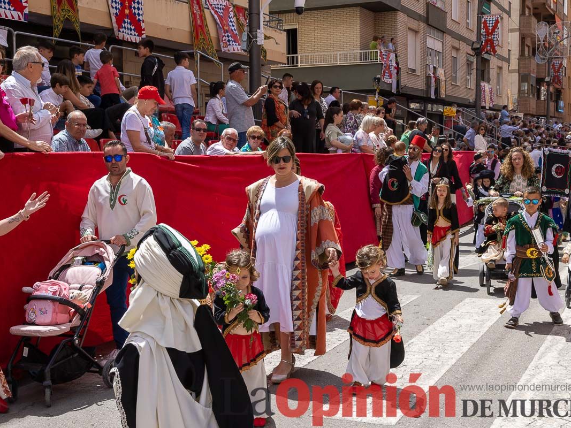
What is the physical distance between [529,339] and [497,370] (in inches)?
52.0

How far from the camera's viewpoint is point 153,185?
7.77 meters

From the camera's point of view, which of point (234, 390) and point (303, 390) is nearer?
point (234, 390)

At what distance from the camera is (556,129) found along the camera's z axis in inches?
1772

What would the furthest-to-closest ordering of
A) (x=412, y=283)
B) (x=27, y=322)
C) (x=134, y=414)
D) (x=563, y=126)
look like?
1. (x=563, y=126)
2. (x=412, y=283)
3. (x=27, y=322)
4. (x=134, y=414)

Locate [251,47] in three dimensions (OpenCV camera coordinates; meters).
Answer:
(-0.55, -2.72, 11.20)

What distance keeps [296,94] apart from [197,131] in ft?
12.5

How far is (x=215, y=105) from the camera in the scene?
12.5 metres

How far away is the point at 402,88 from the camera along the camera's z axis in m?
29.9

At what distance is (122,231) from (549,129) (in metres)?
43.9

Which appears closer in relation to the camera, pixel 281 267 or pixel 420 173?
pixel 281 267

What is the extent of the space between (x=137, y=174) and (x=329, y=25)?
924 inches

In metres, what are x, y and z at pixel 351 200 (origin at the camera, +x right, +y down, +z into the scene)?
(1.16, -0.23, 12.11)

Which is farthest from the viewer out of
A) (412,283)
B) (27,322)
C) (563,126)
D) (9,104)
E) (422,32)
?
(563,126)

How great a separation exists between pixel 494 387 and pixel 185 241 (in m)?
3.30

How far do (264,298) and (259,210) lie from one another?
102cm

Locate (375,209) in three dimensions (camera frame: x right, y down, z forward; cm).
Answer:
(161, -7, 1228)

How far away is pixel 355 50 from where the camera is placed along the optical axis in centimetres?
2901

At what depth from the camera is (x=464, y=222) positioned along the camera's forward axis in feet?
58.5

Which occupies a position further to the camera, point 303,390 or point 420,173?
point 420,173

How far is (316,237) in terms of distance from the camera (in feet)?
20.2

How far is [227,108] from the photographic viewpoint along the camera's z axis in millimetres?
12206

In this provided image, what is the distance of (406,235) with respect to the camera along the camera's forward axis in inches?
447
